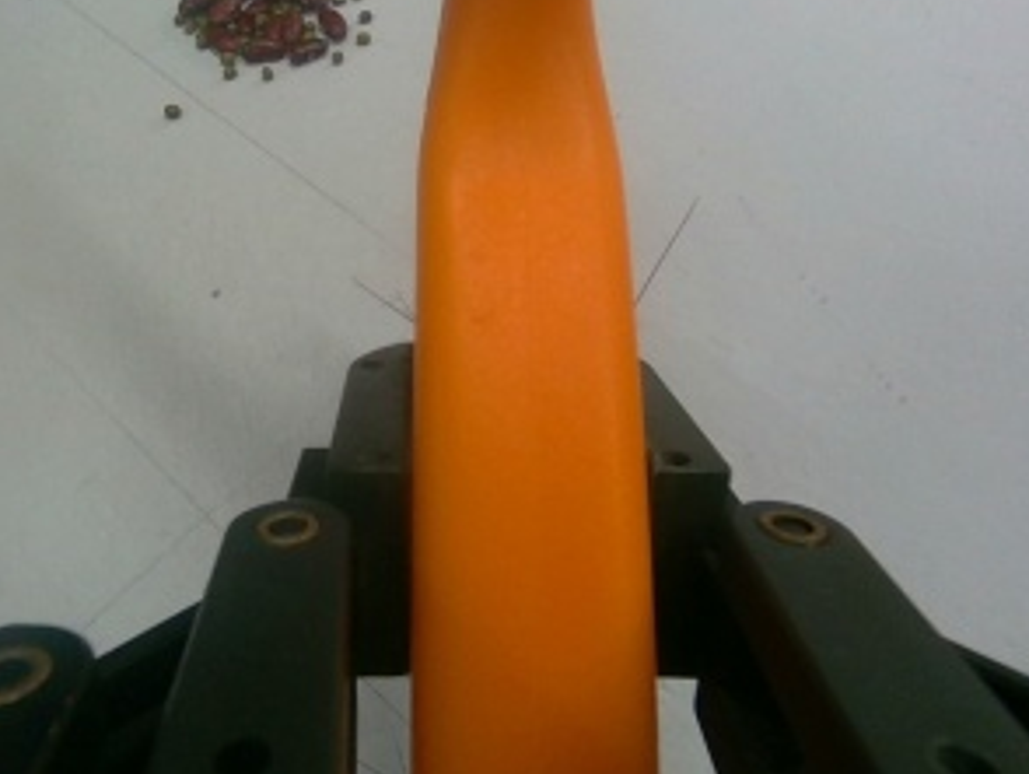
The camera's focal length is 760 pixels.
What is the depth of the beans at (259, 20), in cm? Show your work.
Actual size ≈ 5.6 cm
Opposite edges: (192, 34), (343, 4)
Size in the image = √((343 - 192)² + (34 - 4)²) = 154 px
Depth = focal length · actual size / size in the image = 760 · 5.6 / 154 = 27.6 cm
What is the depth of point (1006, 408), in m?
0.207
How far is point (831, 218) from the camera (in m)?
0.237
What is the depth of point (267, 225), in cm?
23.5
